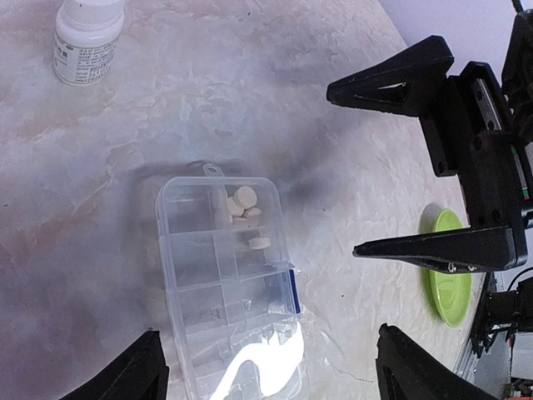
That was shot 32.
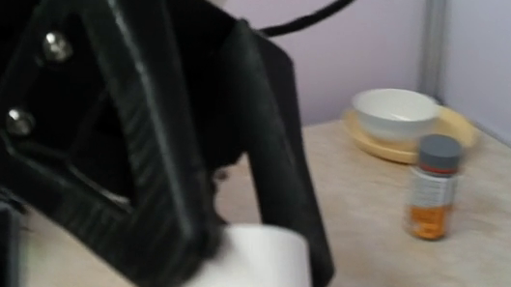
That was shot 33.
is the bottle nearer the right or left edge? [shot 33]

right

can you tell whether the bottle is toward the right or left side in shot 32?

left

